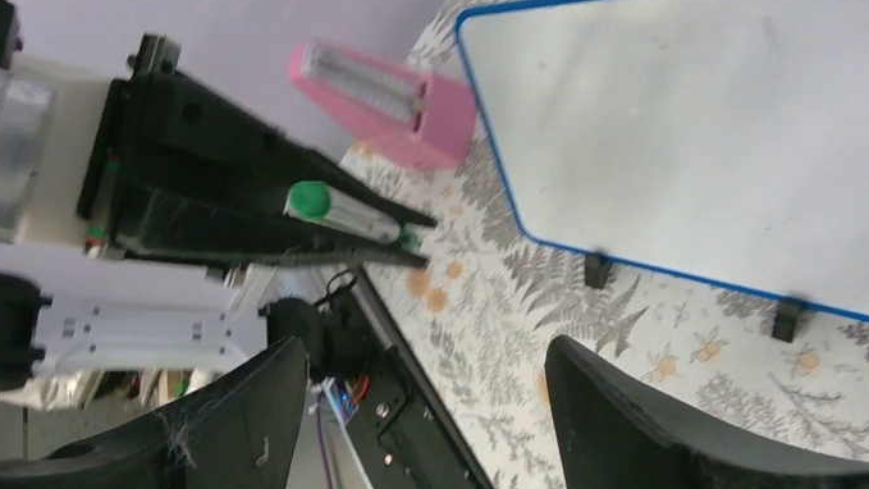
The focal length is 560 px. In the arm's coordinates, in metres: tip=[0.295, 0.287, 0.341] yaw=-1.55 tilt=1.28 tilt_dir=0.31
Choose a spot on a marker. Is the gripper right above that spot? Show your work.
Marker: pixel (323, 205)
Spot straight below the gripper: (763, 398)
Offset right in the picture ≈ -0.056 m
Offset up in the picture ≈ 0.058 m
Picture right, in the arm's axes = (cos(yaw), sin(yaw)) = (cos(-1.55), sin(-1.55)) = (0.021, -1.000)
Picture up, in the arm's axes = (-sin(yaw), cos(yaw)) = (1.000, 0.021)
Move = offset right * picture right + offset up * picture up = -0.056 * (0.021, -1.000) + 0.058 * (1.000, 0.021) = (0.057, 0.057) m
Goal = tip + move = (0.295, 0.287) + (0.057, 0.057) = (0.352, 0.344) m
Length of the move = sqrt(0.057^2 + 0.057^2) = 0.081 m
Lined up (within 0.02 m)? 0.081 >= 0.02, so no
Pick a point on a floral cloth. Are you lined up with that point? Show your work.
Floral cloth: pixel (855, 393)
Spot straight below the gripper: (763, 398)
Offset right in the picture ≈ 0.052 m
Offset up in the picture ≈ 0.001 m
Picture right, in the arm's axes = (cos(yaw), sin(yaw)) = (cos(-1.55), sin(-1.55)) = (0.021, -1.000)
Picture up, in the arm's axes = (-sin(yaw), cos(yaw)) = (1.000, 0.021)
Move = offset right * picture right + offset up * picture up = 0.052 * (0.021, -1.000) + 0.001 * (1.000, 0.021) = (0.002, -0.052) m
Goal = tip + move = (0.295, 0.287) + (0.002, -0.052) = (0.297, 0.235) m
Length of the move = sqrt(0.002^2 + (-0.052)^2) = 0.052 m
Lined up (within 0.02 m)? 0.052 >= 0.02, so no
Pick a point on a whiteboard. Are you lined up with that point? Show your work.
Whiteboard: pixel (723, 109)
Spot straight below the gripper: (763, 398)
Offset right in the picture ≈ 0.036 m (measured in the arm's xy plane; from this camera angle, the point appears left of the landing spot)
Offset up in the picture ≈ 0.150 m
Picture right, in the arm's axes = (cos(yaw), sin(yaw)) = (cos(-1.55), sin(-1.55)) = (0.021, -1.000)
Picture up, in the arm's axes = (-sin(yaw), cos(yaw)) = (1.000, 0.021)
Move = offset right * picture right + offset up * picture up = 0.036 * (0.021, -1.000) + 0.150 * (1.000, 0.021) = (0.151, -0.033) m
Goal = tip + move = (0.295, 0.287) + (0.151, -0.033) = (0.446, 0.254) m
Length of the move = sqrt(0.151^2 + (-0.033)^2) = 0.155 m
Lined up (within 0.02 m)? 0.155 >= 0.02, so no
